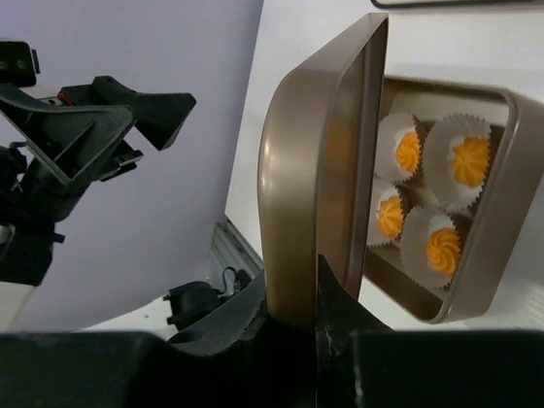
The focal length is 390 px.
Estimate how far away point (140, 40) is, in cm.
68.8
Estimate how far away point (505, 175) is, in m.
0.262
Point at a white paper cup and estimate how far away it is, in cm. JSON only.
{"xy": [450, 131], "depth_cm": 34.3}
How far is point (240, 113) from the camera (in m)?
0.828
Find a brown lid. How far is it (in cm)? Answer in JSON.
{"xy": [318, 141], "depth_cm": 7.8}
